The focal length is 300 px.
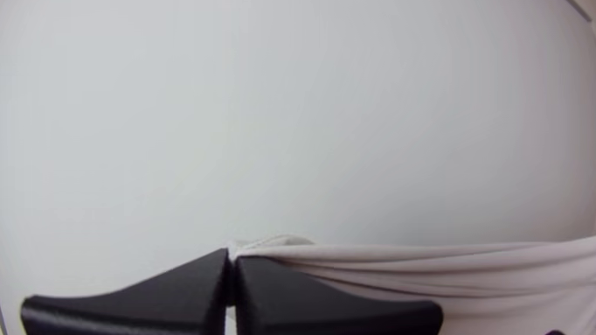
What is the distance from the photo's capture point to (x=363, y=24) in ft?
1.297

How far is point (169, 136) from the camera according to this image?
0.370m

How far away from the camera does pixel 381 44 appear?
40.0 centimetres

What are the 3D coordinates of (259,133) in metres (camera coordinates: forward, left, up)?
(0.385, 0.049, 0.044)

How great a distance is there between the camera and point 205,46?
36.9cm

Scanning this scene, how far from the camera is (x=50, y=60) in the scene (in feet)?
1.095

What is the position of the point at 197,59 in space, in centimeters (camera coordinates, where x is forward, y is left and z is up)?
(36.9, 12.9, 14.5)

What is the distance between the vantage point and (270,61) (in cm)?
38.2

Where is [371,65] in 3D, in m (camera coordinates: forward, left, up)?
(0.399, -0.108, 0.141)

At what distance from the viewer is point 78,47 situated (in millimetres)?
341

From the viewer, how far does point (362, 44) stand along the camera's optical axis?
0.396 meters

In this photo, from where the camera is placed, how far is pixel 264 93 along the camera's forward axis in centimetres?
38.3
